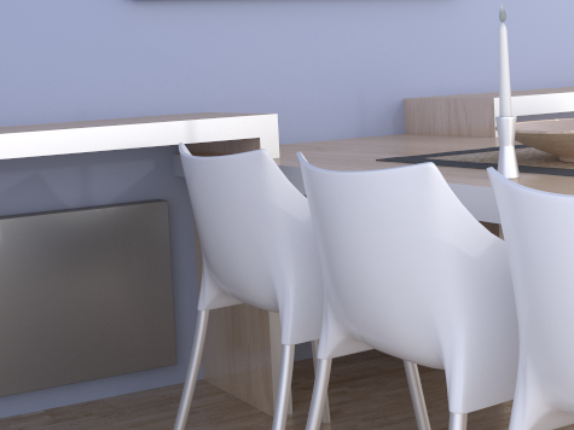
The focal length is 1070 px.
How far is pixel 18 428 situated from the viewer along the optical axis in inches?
118

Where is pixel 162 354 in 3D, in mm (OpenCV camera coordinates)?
(-376, 419, 3255)

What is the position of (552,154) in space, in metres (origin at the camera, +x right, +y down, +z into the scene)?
(0.59, -0.14, 2.42)

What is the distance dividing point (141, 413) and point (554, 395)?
168 cm

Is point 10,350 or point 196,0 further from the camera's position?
point 196,0

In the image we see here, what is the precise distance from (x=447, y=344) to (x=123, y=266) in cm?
150

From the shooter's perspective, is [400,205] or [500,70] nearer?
[400,205]

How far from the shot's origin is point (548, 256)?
152 cm

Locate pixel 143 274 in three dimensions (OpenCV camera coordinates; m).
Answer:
(-0.43, 0.18, 3.20)

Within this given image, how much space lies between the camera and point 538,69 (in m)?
4.01

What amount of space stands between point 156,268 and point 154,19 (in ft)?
2.48

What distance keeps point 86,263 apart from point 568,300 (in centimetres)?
187

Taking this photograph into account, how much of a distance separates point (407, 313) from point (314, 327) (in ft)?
1.62

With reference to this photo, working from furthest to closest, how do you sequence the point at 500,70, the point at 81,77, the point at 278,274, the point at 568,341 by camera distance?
1. the point at 81,77
2. the point at 278,274
3. the point at 500,70
4. the point at 568,341

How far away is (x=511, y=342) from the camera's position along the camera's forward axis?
190 cm

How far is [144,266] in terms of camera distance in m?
3.20

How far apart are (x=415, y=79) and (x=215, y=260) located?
57.7 inches

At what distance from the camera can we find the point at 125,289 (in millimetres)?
3173

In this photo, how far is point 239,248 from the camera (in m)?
2.41

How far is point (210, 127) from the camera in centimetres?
284

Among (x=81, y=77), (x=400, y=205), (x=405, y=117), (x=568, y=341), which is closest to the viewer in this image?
(x=568, y=341)

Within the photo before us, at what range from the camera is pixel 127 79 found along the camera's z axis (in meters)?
3.20

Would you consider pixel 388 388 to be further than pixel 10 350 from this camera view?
Yes
